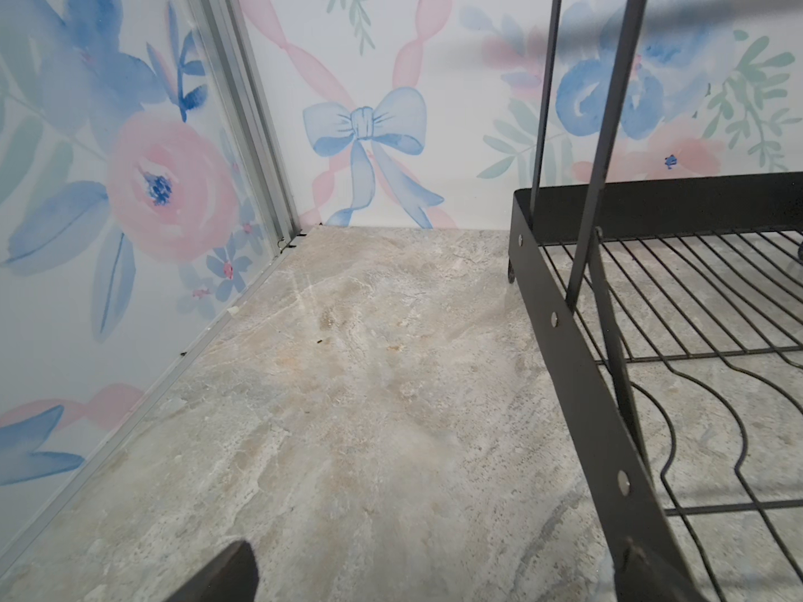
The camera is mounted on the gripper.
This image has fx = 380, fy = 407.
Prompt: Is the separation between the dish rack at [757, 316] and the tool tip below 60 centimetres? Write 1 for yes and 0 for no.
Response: 1

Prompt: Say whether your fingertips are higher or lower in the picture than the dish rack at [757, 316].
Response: lower

